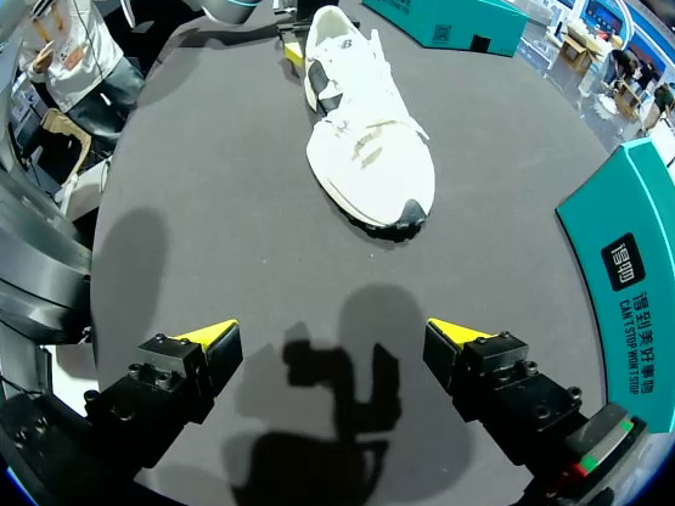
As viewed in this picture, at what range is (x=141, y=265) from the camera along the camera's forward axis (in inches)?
8.98

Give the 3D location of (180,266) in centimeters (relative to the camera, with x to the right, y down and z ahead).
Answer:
(-16.0, 1.7, 22.9)

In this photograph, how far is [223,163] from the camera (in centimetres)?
27.2

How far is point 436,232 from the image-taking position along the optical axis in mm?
240

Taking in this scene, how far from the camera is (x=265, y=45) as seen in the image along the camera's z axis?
383mm

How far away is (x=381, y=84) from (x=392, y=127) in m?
0.05

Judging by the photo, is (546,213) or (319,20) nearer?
(319,20)

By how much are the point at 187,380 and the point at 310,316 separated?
0.15 metres

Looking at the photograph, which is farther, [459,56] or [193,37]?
[193,37]

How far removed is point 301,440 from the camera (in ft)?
0.58

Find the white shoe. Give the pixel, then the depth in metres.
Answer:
(364,123), 0.199 metres

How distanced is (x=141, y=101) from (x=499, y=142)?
0.65 metres

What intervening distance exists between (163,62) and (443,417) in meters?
0.85

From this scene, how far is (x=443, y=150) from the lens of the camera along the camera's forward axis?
0.909ft

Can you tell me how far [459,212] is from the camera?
0.25 meters

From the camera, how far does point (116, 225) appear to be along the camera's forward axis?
0.807 feet

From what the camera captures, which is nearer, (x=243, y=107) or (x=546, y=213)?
(x=546, y=213)

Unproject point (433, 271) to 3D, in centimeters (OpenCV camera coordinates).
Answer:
(8.8, 1.8, 22.7)
